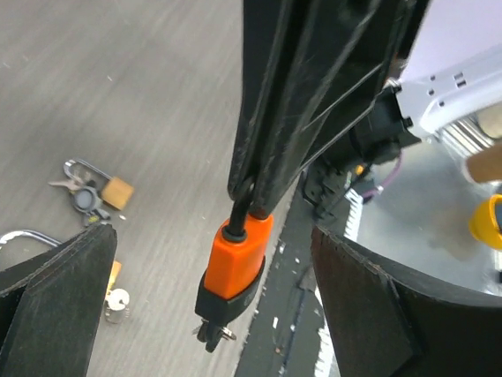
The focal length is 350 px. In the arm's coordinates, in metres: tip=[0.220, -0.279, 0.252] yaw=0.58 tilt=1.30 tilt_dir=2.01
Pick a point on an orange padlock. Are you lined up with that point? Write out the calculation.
Orange padlock: pixel (236, 261)
Going straight down, the gripper lands at: (212, 230)
Gap right in the image ≈ 0.007 m
Gap up in the image ≈ -0.014 m
Image right, in the arm's axes = (cos(yaw), sin(yaw)) = (cos(0.58), sin(0.58)) = (0.836, 0.548)
Image up, in the arm's axes = (-sin(yaw), cos(yaw)) = (-0.548, 0.836)
Move = gap right * image right + gap up * image up = 0.007 * (0.836, 0.548) + (-0.014) * (-0.548, 0.836) = (0.014, -0.008) m
Goal = tip + move = (0.220, -0.279) + (0.014, -0.008) = (0.234, -0.287) m
Length of the move = sqrt(0.014^2 + (-0.008)^2) = 0.016 m
Lined up (within 0.02 m)? 0.016 < 0.02, so yes
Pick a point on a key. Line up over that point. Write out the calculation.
Key: pixel (213, 333)
Going straight down, the gripper lands at: (212, 230)
Gap right in the image ≈ 0.016 m
Gap up in the image ≈ -0.041 m
Image right, in the arm's axes = (cos(yaw), sin(yaw)) = (cos(0.58), sin(0.58)) = (0.836, 0.548)
Image up, in the arm's axes = (-sin(yaw), cos(yaw)) = (-0.548, 0.836)
Move = gap right * image right + gap up * image up = 0.016 * (0.836, 0.548) + (-0.041) * (-0.548, 0.836) = (0.036, -0.026) m
Goal = tip + move = (0.220, -0.279) + (0.036, -0.026) = (0.256, -0.305) m
Length of the move = sqrt(0.036^2 + (-0.026)^2) = 0.044 m
Lined up before moving (within 0.02 m)? 0.044 >= 0.02, so no
